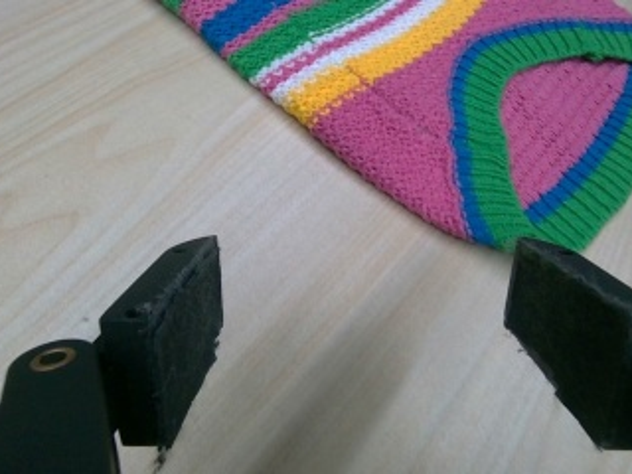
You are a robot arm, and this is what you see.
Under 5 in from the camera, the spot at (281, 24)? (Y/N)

N

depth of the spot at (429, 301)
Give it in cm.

The spot at (429, 301) sits about 14.2 cm away.

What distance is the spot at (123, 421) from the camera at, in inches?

That's 2.7 in.

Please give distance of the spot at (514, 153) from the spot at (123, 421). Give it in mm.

The distance is about 159 mm.

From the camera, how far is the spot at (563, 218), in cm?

It's roughly 15.4 cm from the lens.

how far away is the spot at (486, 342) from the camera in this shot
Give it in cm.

Around 13.8 cm.

